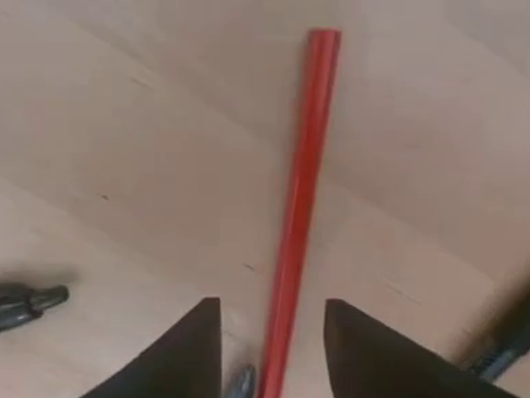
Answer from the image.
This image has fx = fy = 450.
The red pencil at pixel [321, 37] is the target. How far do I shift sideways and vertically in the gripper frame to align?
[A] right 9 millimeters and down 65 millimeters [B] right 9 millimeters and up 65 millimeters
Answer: B
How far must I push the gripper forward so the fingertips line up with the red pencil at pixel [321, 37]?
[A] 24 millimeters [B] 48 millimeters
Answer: A
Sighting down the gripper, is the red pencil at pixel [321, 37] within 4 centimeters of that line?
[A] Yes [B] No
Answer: B
